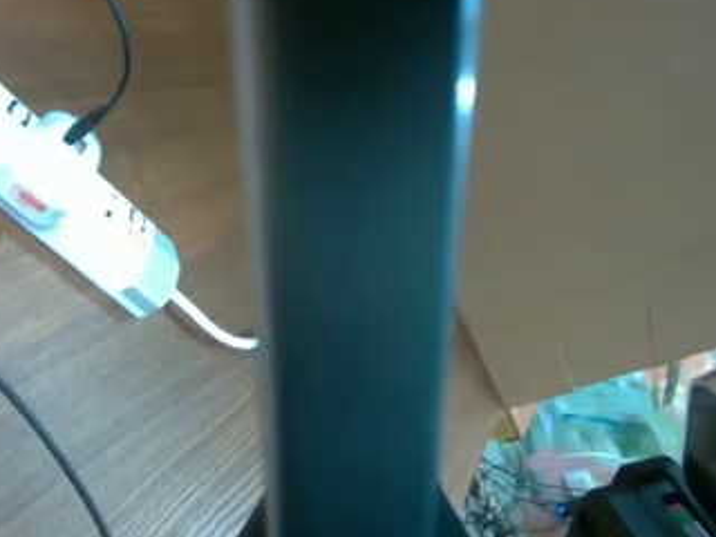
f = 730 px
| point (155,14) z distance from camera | 66 cm |
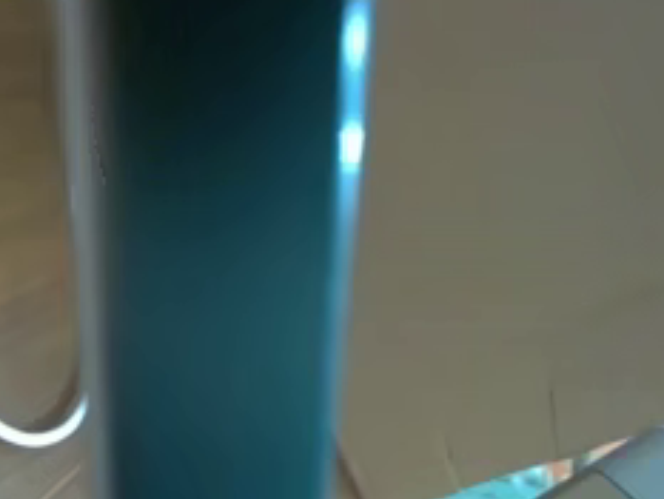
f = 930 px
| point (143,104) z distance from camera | 4 cm |
